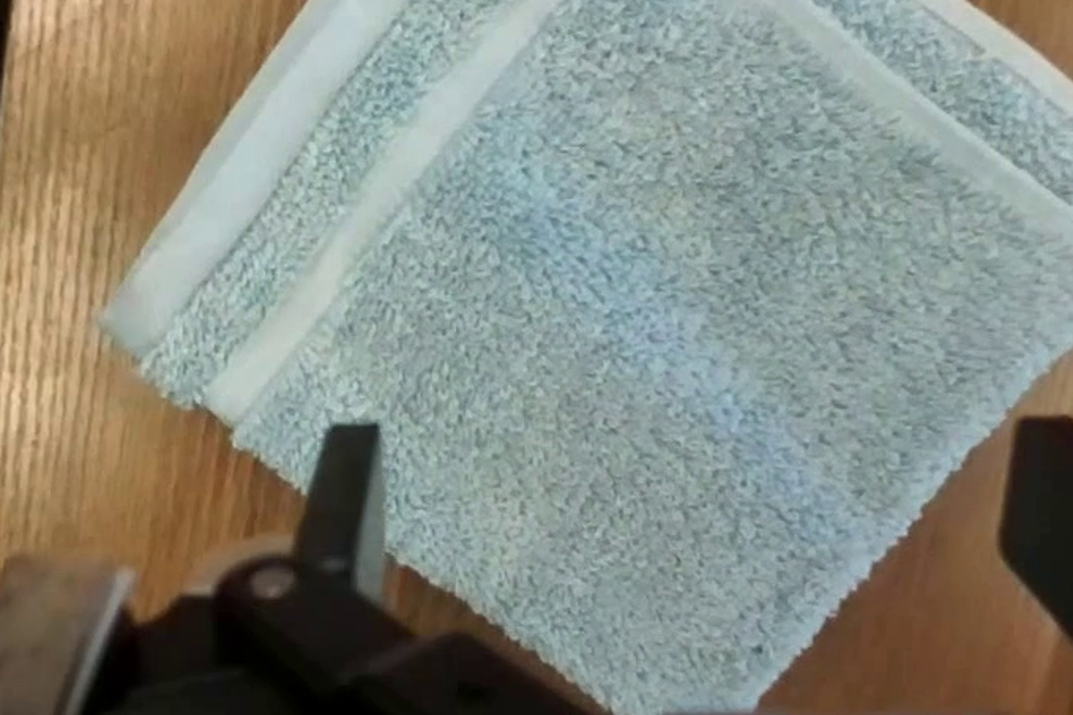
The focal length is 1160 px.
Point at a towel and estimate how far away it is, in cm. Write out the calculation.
Position in the image: (707, 297)
Endpoints: (459, 594), (887, 72)
Span in pixels = √((887 - 459)² + (594 - 72)²) = 675 px
Physical span ≈ 16.0 cm
Distance = focal length × physical span / span in pixels = 1160 × 16.0 / 675 = 27.5 cm
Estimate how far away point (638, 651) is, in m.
0.29
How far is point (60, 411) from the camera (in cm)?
27.5
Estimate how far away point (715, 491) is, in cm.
28.1
